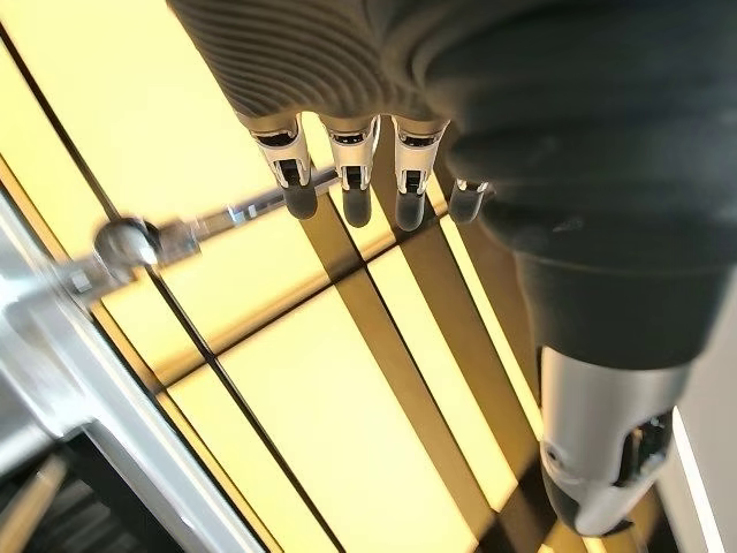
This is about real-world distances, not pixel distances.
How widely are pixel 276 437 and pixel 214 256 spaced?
319 mm

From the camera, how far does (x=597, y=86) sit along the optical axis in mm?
46

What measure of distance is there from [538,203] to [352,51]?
0.044 metres

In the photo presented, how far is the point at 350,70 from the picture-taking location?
0.237 feet

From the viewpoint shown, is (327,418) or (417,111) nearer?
(417,111)

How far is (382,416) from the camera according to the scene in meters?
0.726

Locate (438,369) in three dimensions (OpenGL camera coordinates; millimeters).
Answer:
(137, -160, -799)

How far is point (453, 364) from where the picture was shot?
821 millimetres

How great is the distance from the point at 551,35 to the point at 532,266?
34 mm

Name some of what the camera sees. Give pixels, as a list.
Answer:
- tap (173, 236)

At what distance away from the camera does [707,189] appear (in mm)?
48

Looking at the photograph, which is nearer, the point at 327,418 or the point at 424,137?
the point at 424,137

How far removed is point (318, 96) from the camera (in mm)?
80

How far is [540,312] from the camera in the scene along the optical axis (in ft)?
0.227

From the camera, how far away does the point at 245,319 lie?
591 millimetres

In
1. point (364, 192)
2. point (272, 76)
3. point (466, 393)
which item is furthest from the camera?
point (466, 393)

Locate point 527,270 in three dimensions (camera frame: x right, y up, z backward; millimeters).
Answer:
(28, 5, -66)

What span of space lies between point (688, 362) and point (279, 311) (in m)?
0.595
